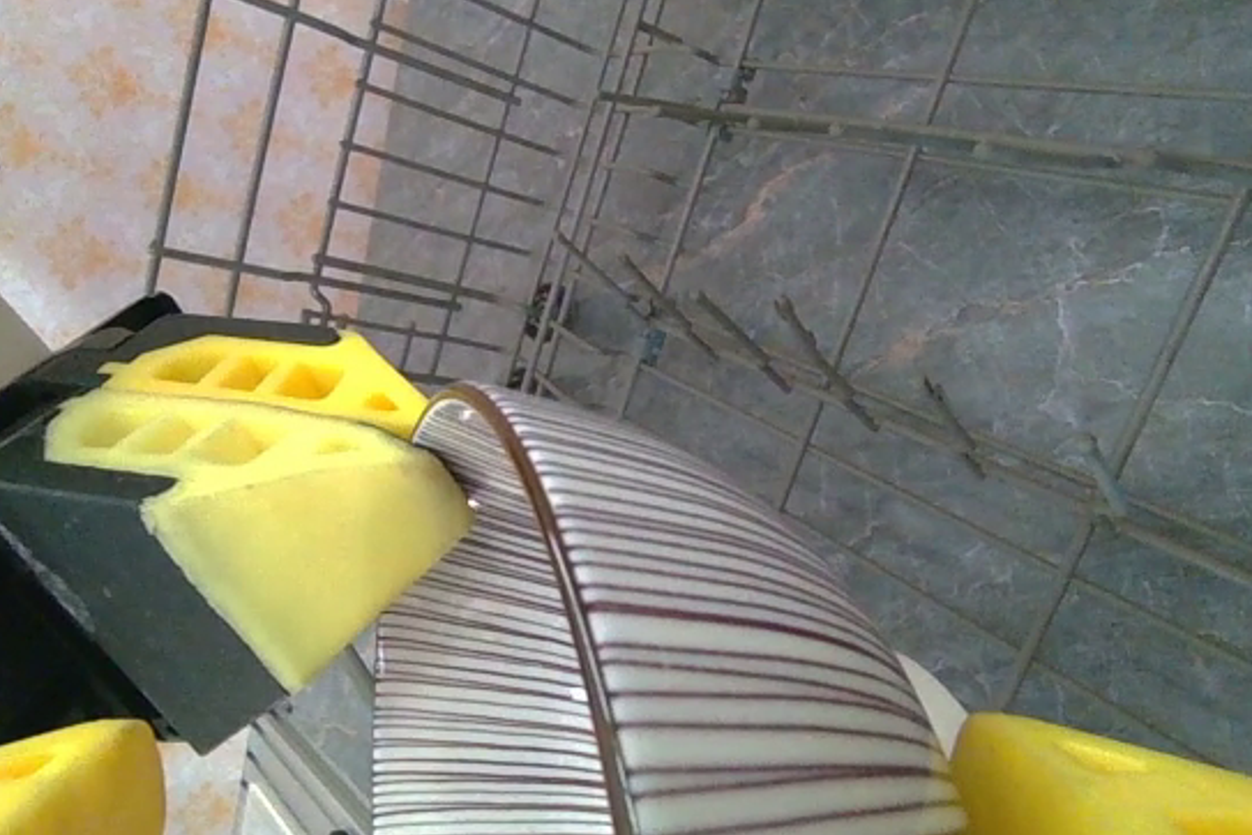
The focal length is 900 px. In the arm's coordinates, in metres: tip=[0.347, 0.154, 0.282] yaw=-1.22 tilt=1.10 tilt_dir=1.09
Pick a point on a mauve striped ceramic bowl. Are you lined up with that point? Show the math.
Mauve striped ceramic bowl: at (658, 762)
Going straight down, the gripper lands: right of the picture
Error right in the picture ≈ 0.028 m (measured parallel to the ground, though from here the point appears left of the landing spot)
Error up in the picture ≈ 0.003 m
Picture right, in the arm's axes = (cos(yaw), sin(yaw)) = (cos(-1.22), sin(-1.22)) = (0.344, -0.939)
Picture up, in the arm's axes = (-sin(yaw), cos(yaw)) = (0.939, 0.344)
Move = error right · picture right + error up · picture up = 0.028 · (0.344, -0.939) + 0.003 · (0.939, 0.344) = (0.012, -0.025) m
Goal = tip + move = (0.347, 0.154) + (0.012, -0.025) = (0.359, 0.129) m
Length of the move = √(0.012² + (-0.025)²) = 0.028 m
Lined up (within 0.02 m)? 0.028 ≥ 0.02, so no
